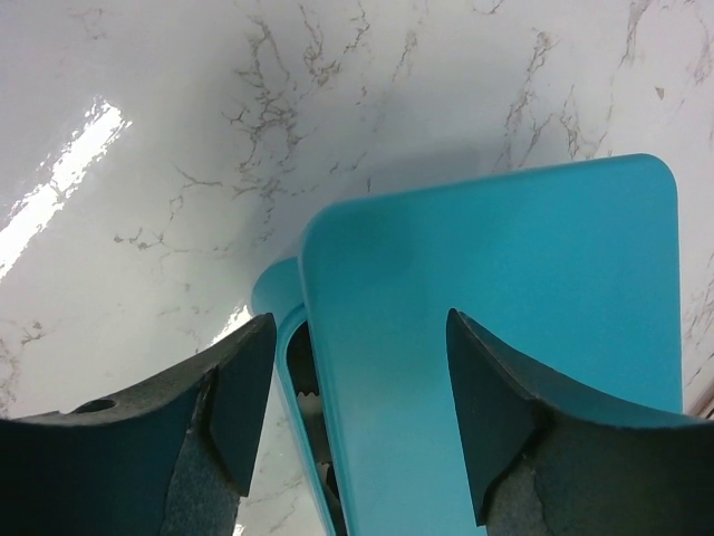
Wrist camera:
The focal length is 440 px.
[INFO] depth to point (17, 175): 0.170m
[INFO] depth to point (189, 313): 0.215m
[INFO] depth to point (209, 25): 0.180m
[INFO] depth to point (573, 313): 0.203m
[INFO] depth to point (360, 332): 0.179m
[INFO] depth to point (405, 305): 0.182m
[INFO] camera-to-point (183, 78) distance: 0.183m
